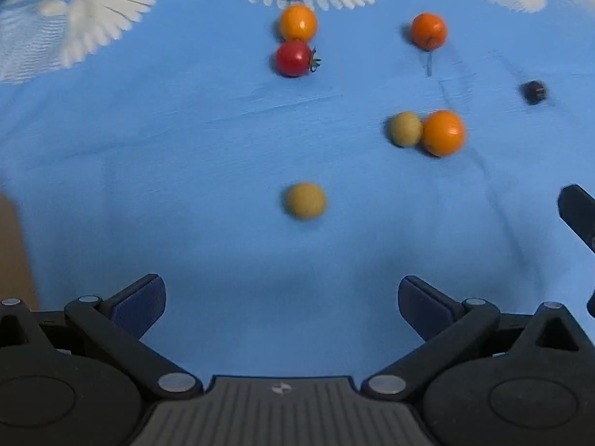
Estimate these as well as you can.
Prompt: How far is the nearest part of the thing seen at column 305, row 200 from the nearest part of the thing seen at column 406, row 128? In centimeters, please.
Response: 8.0 cm

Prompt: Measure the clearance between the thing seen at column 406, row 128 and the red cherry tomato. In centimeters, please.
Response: 8.2 cm

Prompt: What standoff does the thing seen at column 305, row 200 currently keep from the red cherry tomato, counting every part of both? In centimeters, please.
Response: 10.3 cm

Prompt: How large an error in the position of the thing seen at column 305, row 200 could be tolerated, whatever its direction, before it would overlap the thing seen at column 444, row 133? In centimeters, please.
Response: 9.8 cm

